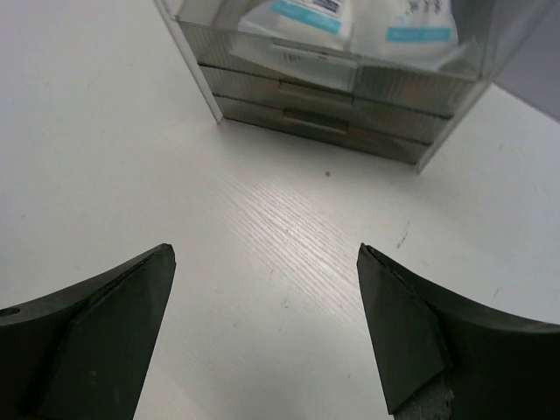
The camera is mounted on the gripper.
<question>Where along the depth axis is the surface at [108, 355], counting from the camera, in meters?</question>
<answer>0.093 m</answer>
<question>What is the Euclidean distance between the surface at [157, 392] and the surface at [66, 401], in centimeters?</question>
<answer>31.6 cm</answer>
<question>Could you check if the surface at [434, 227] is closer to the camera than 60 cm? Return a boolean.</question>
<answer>true</answer>
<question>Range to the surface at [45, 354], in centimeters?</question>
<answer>6.8 cm</answer>
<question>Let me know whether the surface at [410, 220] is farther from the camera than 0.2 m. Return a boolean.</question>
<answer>true</answer>
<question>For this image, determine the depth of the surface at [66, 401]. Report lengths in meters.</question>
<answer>0.077 m</answer>
